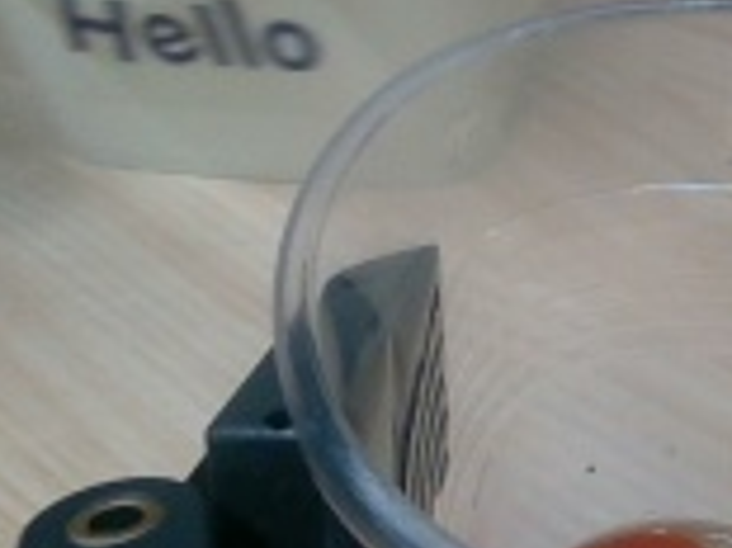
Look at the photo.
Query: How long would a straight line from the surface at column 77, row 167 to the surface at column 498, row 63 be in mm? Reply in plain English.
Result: The straight-line distance between the surface at column 77, row 167 and the surface at column 498, row 63 is 260mm.
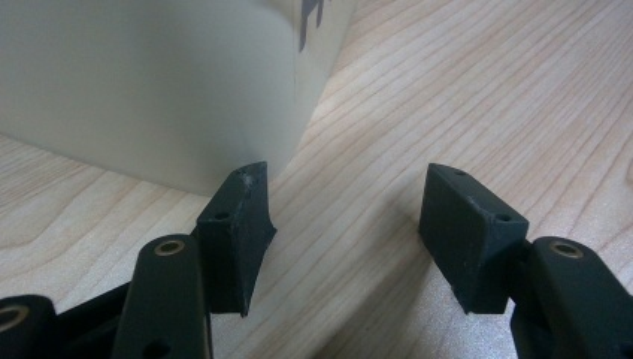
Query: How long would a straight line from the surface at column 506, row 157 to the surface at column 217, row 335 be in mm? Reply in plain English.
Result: The straight-line distance between the surface at column 506, row 157 and the surface at column 217, row 335 is 117mm.
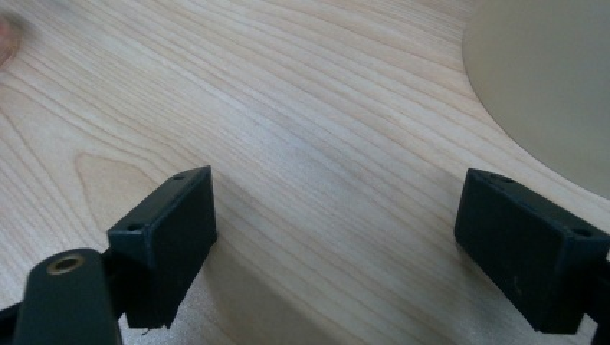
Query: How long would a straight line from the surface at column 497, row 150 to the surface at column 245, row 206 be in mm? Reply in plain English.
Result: The straight-line distance between the surface at column 497, row 150 and the surface at column 245, row 206 is 95mm.
